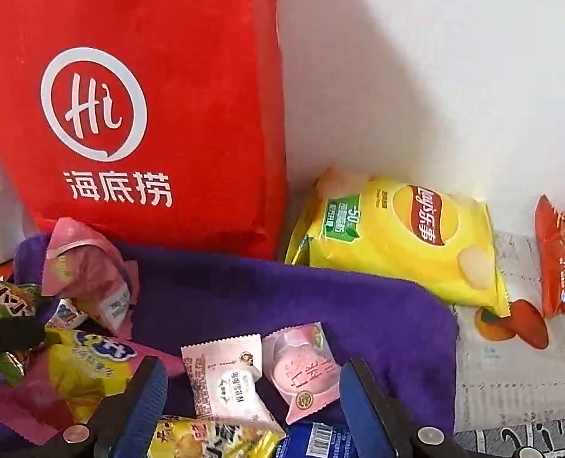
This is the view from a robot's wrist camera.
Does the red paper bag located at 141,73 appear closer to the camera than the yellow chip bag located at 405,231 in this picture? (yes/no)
Yes

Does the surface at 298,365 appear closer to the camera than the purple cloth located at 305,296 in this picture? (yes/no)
Yes

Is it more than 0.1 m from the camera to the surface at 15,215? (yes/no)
Yes

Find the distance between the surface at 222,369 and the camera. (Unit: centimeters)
About 20.5 cm

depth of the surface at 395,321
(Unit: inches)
About 9.1 in

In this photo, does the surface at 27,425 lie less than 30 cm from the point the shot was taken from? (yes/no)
Yes

